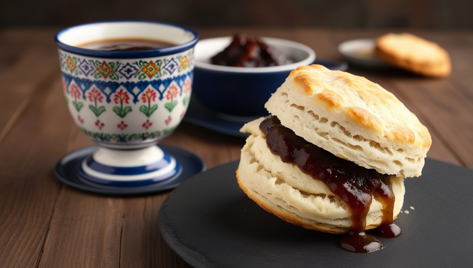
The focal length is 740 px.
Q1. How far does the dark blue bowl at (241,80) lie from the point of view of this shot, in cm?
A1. 50.3 cm

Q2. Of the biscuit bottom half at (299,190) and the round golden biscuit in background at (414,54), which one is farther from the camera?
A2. the round golden biscuit in background

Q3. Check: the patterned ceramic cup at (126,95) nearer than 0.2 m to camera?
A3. nope

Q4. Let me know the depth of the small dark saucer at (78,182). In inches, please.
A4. 16.6 in

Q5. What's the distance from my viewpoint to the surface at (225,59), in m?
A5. 0.529 m

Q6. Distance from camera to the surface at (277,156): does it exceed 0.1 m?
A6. yep

